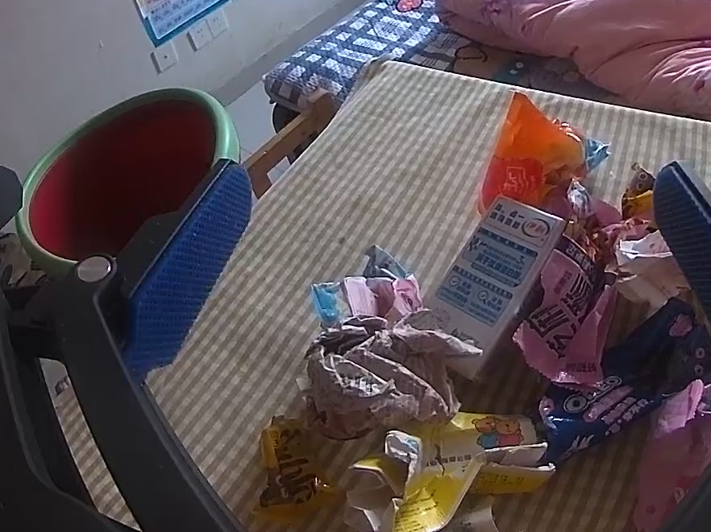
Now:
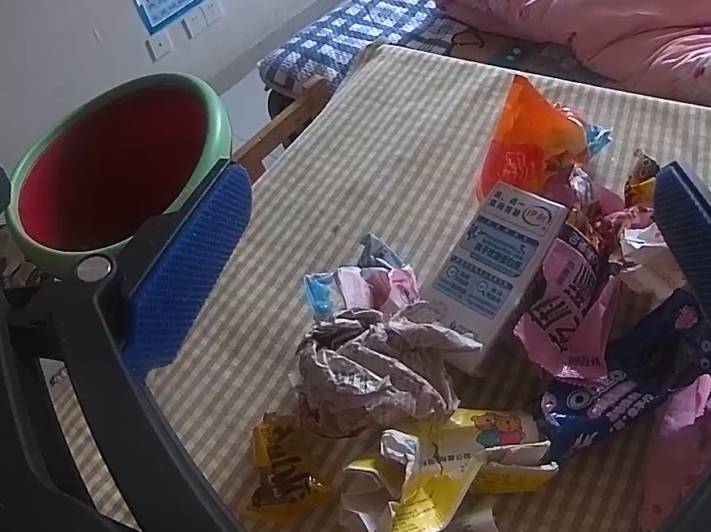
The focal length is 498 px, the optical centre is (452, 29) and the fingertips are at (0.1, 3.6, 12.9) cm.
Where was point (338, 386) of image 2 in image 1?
[345, 389]
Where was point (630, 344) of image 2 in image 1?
[626, 351]
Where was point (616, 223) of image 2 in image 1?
[612, 235]
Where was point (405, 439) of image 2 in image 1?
[408, 440]
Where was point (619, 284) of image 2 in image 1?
[615, 294]
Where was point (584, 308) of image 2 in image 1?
[581, 316]
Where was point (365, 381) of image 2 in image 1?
[370, 384]
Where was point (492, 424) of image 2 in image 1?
[492, 427]
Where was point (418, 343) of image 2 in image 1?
[421, 348]
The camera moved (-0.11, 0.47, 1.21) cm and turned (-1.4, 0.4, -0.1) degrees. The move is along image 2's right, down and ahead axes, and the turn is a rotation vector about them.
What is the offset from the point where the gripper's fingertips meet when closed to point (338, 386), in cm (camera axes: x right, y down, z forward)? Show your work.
Same point in image 1: (345, 389)
Lens distortion: too large to triangulate
Estimated depth ≈ 17.1 cm
Right of the camera ≈ -4.9 cm
Down from the camera ≈ 15.5 cm
Offset = (right, down, depth) - fingertips = (-4.9, 15.5, 17.1) - (0.1, 3.6, 12.9) = (-5.0, 11.9, 4.2) cm
Between the fingers? no
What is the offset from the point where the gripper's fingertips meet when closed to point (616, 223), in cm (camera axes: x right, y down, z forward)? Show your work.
Same point in image 1: (612, 235)
Lens distortion: too large to triangulate
Estimated depth ≈ 26.7 cm
Right of the camera ≈ 9.7 cm
Down from the camera ≈ 11.5 cm
Offset = (right, down, depth) - fingertips = (9.7, 11.5, 26.7) - (0.1, 3.6, 12.9) = (9.6, 7.9, 13.8) cm
Between the fingers? no
